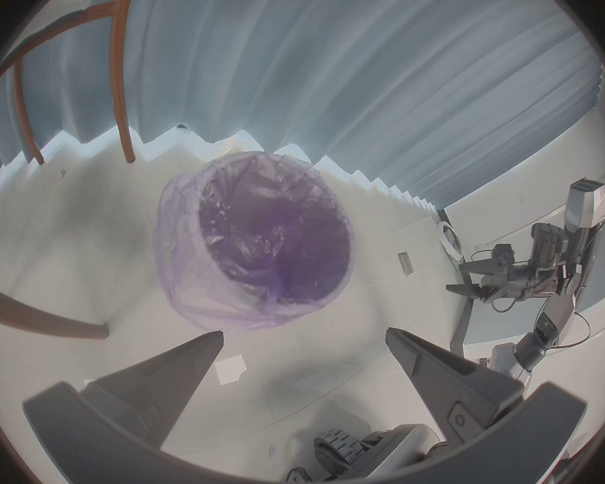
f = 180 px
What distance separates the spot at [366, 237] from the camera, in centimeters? 73.5 cm
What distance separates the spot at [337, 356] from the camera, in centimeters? 45.6 cm
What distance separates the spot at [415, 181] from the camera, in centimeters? 100.0 cm
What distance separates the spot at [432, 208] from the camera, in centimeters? 155.4 cm
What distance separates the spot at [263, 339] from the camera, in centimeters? 39.1 cm
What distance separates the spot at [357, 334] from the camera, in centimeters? 52.1 cm
